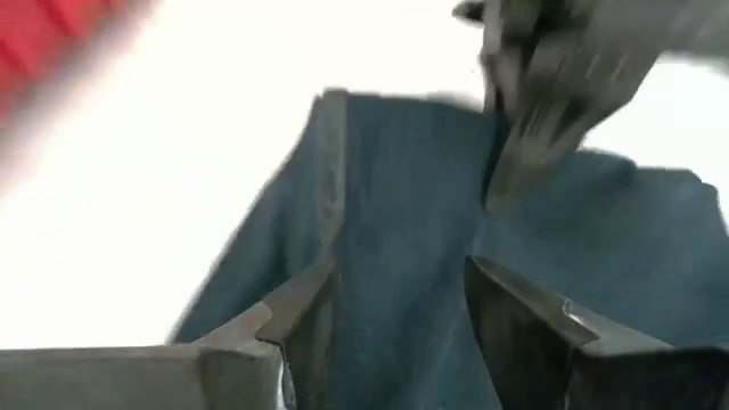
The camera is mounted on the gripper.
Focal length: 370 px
sideways offset the dark cloth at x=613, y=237 vs gripper
Answer in m. Reply in plain English.
=> About 0.126m right.
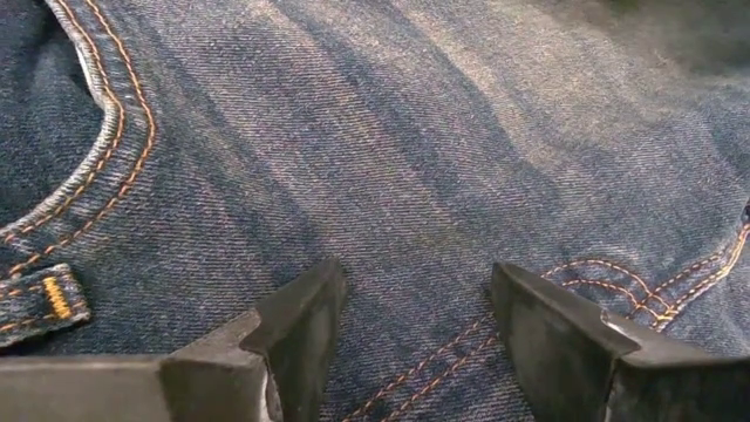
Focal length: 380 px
sideways offset the dark denim garment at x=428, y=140 vs gripper
Answer in m. Reply in plain English.
=> About 0.006m right.
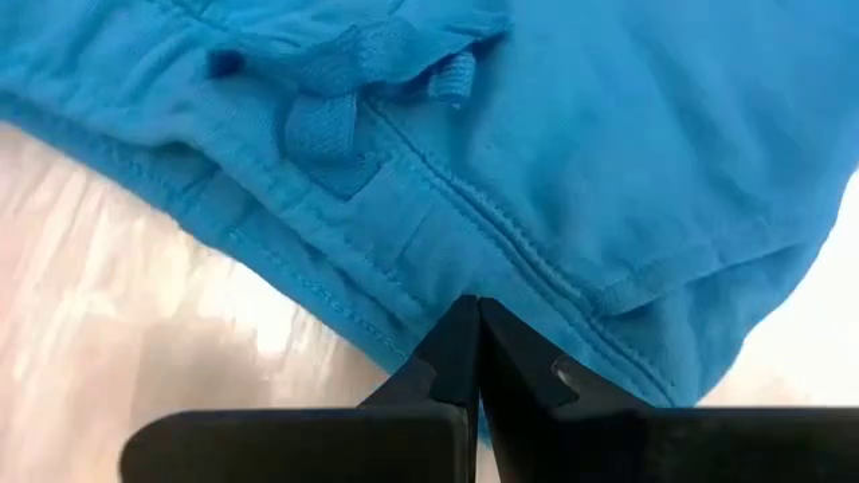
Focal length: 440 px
sideways offset the blue fabric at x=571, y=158 vs gripper
Answer in m. Reply in plain English.
=> About 0.030m right.
